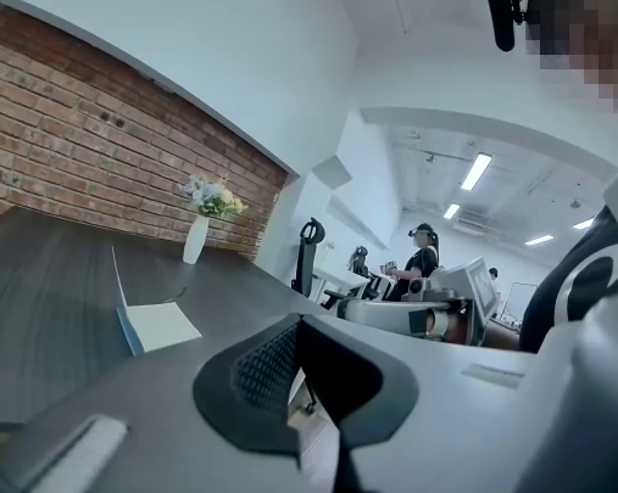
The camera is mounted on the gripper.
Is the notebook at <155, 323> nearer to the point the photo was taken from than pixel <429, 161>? Yes.
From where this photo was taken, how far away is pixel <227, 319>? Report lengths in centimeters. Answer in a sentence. In camera coordinates, pixel <227, 319> has a depth of 46.5 cm.
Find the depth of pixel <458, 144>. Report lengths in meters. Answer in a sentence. The camera is separated from pixel <458, 144> by 2.021 m.
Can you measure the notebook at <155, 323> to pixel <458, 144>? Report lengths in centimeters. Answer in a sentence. The straight-line distance between the notebook at <155, 323> and pixel <458, 144> is 342.4 cm.
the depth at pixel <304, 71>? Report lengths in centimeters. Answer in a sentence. The camera sees pixel <304, 71> at a depth of 87.6 cm.
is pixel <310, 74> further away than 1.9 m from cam No.
